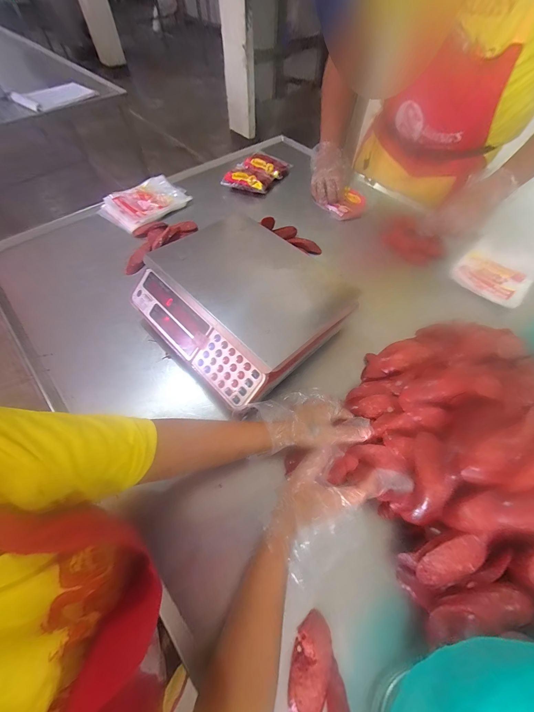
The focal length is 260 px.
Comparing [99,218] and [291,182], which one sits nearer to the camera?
[99,218]

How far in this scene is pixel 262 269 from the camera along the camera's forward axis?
0.522 m

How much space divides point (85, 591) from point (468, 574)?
0.393 metres

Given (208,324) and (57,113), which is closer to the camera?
(208,324)

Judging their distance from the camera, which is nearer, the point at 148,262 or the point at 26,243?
the point at 148,262

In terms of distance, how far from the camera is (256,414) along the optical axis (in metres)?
0.433

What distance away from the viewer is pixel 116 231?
0.734 metres

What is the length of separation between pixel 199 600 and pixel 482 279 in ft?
2.857

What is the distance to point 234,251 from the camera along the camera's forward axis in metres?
0.544

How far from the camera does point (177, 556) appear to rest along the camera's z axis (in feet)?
1.304

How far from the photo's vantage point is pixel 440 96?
67.1cm

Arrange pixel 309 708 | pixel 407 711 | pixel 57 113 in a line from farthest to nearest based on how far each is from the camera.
1. pixel 57 113
2. pixel 309 708
3. pixel 407 711

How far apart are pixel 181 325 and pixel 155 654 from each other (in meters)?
0.420

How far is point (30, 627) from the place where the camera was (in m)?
0.157

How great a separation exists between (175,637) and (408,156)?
48.33 inches

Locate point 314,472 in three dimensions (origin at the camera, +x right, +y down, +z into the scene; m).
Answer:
(0.064, 0.155, 0.348)

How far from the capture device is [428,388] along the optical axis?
385 mm

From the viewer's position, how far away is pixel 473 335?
18.21 inches

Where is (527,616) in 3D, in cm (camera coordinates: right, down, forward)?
(27.3, 27.3, 27.4)

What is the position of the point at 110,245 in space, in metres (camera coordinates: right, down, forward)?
(-0.426, -0.300, 0.712)

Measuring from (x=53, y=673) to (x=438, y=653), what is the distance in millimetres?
361

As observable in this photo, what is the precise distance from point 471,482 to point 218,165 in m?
1.165

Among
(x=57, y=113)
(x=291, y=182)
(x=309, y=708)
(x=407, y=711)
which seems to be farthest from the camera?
(x=57, y=113)
